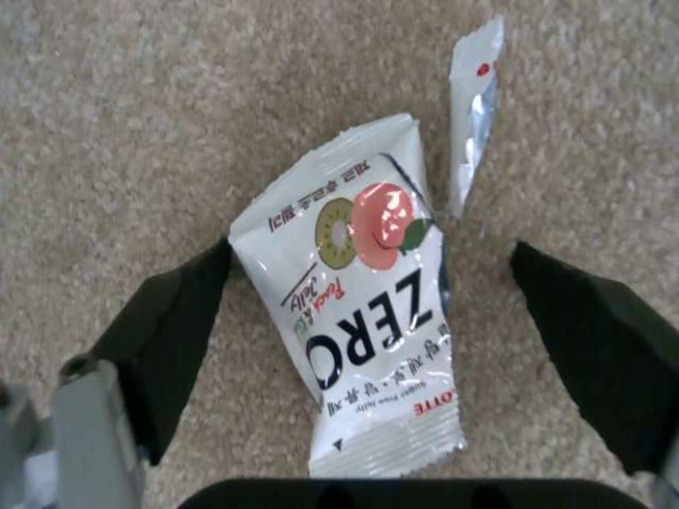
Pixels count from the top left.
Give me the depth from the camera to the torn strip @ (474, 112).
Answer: 10.7 centimeters
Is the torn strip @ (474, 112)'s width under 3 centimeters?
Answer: yes
